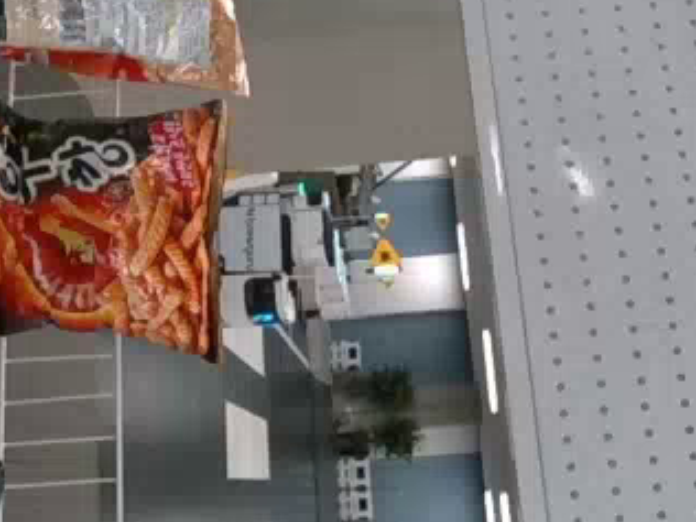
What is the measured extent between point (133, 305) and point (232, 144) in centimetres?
181.9

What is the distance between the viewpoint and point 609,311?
550mm

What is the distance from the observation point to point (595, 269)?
557mm

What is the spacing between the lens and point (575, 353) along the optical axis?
54.4 centimetres

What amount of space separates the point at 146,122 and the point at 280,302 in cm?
406.8

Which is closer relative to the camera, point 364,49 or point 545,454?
point 545,454

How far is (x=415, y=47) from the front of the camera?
1.85 meters

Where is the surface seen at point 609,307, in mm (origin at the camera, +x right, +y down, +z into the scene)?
(165, 29, 551)

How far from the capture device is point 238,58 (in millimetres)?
620

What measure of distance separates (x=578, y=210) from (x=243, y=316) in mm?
4123

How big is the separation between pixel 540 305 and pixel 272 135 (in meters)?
1.76

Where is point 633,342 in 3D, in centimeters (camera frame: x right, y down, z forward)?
(17.8, 5.1, 54.5)

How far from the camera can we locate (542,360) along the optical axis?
1.781 ft

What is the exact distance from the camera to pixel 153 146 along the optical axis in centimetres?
52.6

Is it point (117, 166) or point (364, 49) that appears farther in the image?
point (364, 49)

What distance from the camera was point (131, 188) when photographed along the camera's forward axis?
510 millimetres

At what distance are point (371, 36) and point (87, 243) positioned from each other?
1392 mm

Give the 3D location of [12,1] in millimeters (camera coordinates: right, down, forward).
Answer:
(-206, -160, 526)

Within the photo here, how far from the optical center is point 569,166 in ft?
1.89

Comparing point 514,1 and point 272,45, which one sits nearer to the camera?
point 514,1

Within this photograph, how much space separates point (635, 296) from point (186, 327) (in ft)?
0.92
